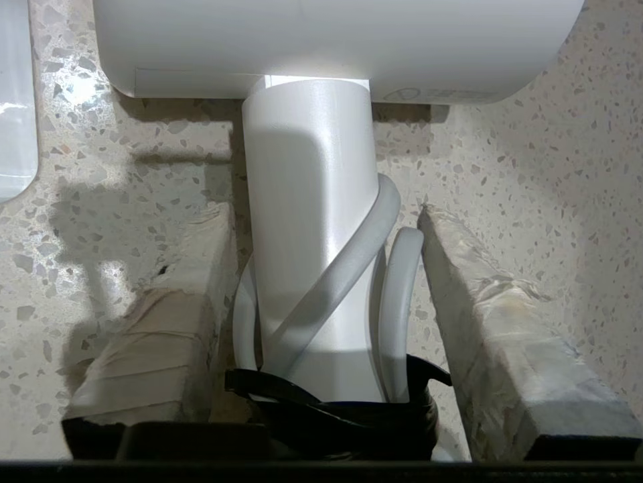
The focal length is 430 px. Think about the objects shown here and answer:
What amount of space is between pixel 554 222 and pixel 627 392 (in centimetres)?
10.0

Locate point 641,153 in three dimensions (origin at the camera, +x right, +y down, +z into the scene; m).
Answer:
(0.167, -0.046, 0.235)

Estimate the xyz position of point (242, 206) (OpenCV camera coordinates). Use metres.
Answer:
(-0.027, -0.012, 0.145)

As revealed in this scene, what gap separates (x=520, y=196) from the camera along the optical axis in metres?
0.198

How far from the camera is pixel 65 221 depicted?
12.3 centimetres

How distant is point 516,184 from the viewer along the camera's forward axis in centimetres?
19.8

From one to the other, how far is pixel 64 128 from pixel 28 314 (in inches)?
2.20

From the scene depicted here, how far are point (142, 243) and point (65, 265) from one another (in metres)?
0.023

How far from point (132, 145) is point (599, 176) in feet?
0.709

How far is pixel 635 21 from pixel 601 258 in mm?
126

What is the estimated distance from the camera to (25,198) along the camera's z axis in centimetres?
11.9

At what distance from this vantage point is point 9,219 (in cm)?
11.7

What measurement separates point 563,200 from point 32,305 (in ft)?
0.727

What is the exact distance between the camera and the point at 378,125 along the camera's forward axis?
0.551 feet

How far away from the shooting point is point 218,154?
0.466ft

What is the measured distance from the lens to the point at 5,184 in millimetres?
117

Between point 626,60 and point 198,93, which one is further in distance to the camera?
point 626,60

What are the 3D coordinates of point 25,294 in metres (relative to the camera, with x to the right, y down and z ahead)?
(-0.086, 0.016, 0.119)

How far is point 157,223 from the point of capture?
13.4 centimetres

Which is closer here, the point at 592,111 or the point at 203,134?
the point at 203,134

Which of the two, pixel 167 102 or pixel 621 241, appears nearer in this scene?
pixel 167 102
